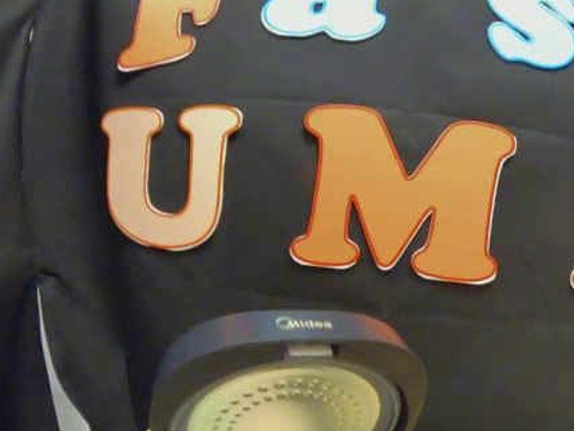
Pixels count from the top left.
1. Which one's further back, the spot at (464,419) or the spot at (214,410)?
the spot at (464,419)
2. At what distance from the camera does the spot at (531,84) appear?
approx. 26.0 inches
3. Range to the spot at (336,60)?
approx. 29.2 inches
4. In terms of distance from the camera, by what margin does the spot at (40,267) exceed the spot at (295,118)?
approx. 6.9 inches
5. Report the depth value at the spot at (264,182).
approx. 30.7 inches
6. How far is the spot at (336,60) from the spot at (464,419)?
approx. 32.7 inches
